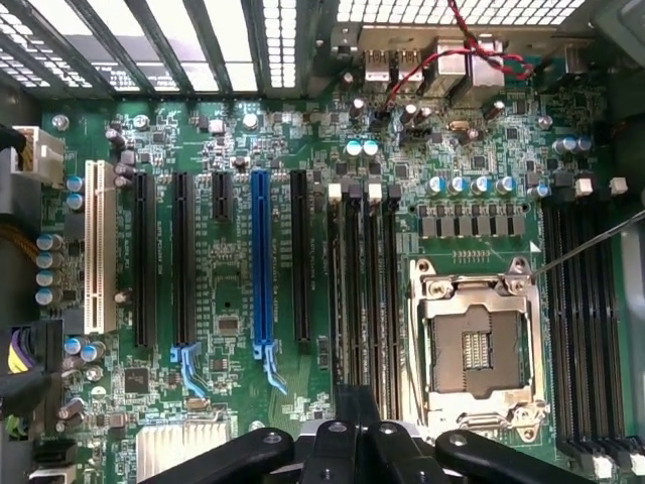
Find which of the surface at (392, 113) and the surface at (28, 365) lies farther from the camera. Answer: The surface at (392, 113) is deeper.
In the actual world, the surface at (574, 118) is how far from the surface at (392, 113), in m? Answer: About 0.110 metres.
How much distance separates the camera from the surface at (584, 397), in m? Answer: 0.219 metres from the camera.
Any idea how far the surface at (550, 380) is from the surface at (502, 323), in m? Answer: roughly 0.044 metres
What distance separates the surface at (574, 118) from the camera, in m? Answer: Close to 0.232 metres.
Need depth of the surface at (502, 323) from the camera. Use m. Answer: Roughly 0.219 metres from the viewpoint.
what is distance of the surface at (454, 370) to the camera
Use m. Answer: About 0.215 metres from the camera.
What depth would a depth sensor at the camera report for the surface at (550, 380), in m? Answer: The surface at (550, 380) sits about 0.222 metres away.
